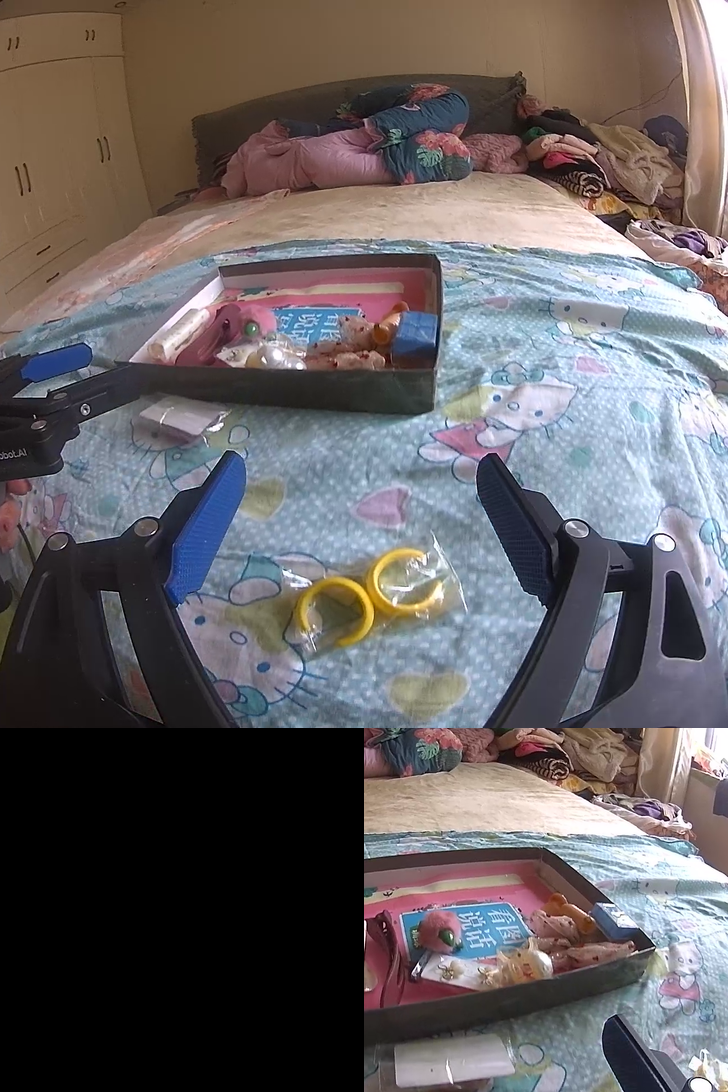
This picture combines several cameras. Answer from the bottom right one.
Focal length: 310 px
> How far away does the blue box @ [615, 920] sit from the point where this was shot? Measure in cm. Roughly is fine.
~29 centimeters
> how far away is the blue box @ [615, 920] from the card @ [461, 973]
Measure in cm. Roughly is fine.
~15 centimeters
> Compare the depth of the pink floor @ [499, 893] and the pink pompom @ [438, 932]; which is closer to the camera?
the pink pompom
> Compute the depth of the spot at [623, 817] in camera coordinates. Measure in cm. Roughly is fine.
~148 centimeters
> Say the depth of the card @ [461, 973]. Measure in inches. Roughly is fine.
~9 inches
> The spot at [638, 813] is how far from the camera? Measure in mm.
~1487 millimeters
